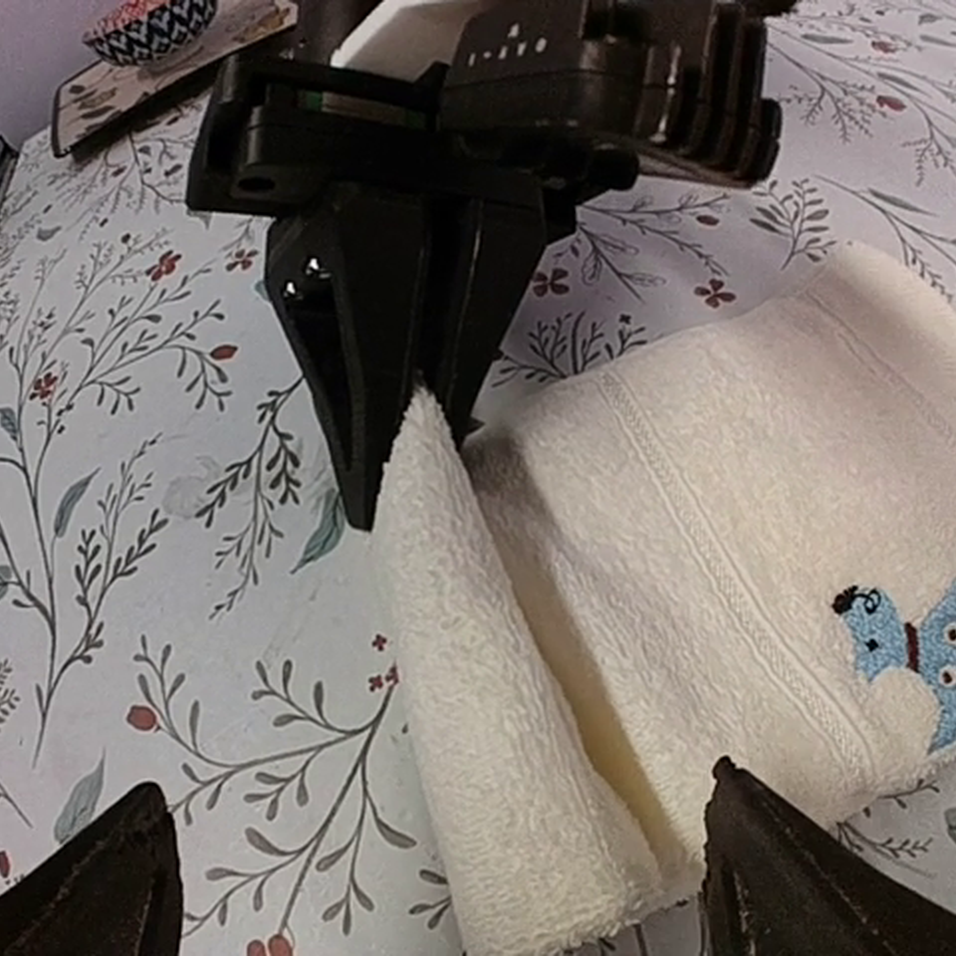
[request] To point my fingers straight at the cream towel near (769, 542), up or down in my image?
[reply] up
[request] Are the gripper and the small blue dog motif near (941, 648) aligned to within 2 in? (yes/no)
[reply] no
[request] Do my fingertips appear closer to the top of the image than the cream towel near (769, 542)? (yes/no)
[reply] no
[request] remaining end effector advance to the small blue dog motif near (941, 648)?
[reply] 1.0 in
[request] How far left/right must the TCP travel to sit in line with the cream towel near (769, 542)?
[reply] right 3.0 in
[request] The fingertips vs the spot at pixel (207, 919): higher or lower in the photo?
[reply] higher
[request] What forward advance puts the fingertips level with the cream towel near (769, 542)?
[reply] 2.3 in
